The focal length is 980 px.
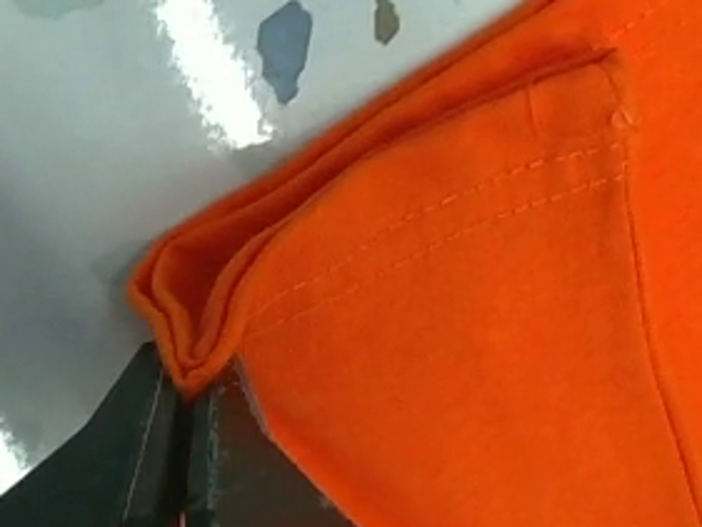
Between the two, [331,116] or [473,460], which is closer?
[331,116]

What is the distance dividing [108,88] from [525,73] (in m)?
0.071

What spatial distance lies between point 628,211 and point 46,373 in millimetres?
106

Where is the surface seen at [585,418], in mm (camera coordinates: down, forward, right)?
(29, 191, 44)

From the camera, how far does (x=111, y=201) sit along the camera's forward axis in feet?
0.492

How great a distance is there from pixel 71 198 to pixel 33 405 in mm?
35

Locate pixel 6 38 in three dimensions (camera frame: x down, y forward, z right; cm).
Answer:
(-3.3, 13.7, -5.0)

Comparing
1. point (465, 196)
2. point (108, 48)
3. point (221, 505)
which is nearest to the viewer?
point (221, 505)

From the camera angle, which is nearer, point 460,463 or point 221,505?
point 221,505

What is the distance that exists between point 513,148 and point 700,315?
0.187 ft

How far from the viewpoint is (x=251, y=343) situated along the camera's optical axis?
0.162m

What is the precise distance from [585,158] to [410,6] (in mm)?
42

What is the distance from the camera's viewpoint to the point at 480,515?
18.8 cm

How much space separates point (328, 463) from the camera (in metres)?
0.172

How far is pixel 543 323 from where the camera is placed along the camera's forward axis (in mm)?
181

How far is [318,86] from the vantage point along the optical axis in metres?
0.157

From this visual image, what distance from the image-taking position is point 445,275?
0.564 ft

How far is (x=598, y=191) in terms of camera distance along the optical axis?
7.01 inches

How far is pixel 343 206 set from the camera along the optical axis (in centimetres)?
16.0

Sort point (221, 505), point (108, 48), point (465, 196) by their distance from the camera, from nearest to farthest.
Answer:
point (221, 505) < point (108, 48) < point (465, 196)

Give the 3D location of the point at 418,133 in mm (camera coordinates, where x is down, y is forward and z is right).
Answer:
(-22, 162, 11)

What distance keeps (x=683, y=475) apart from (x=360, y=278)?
8.6 centimetres

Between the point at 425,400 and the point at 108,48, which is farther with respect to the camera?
the point at 425,400
